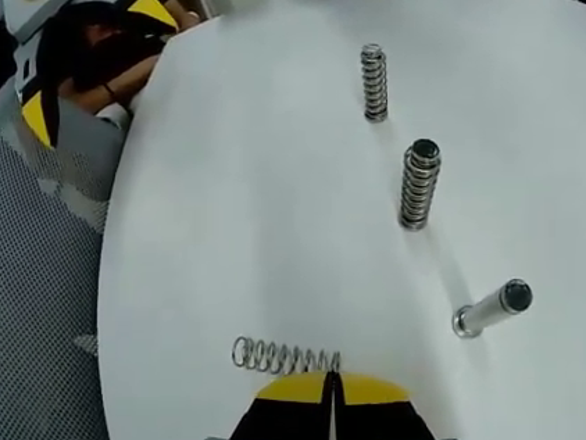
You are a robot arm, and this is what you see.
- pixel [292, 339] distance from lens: 14.1 centimeters.
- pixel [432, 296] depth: 13.2 centimeters.
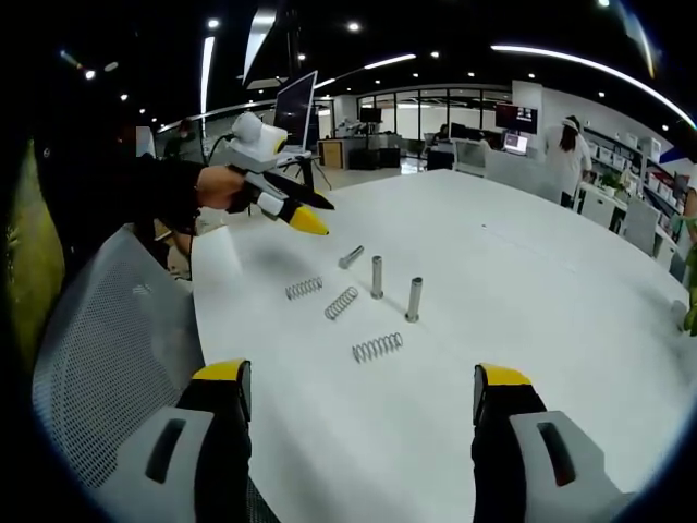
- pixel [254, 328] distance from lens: 26.6 centimeters.
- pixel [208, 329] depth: 26.2 centimeters.
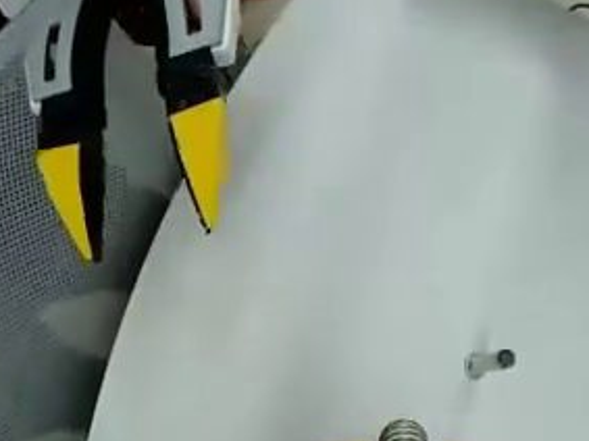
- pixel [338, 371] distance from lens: 27.1 centimeters.
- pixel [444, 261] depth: 29.1 centimeters.
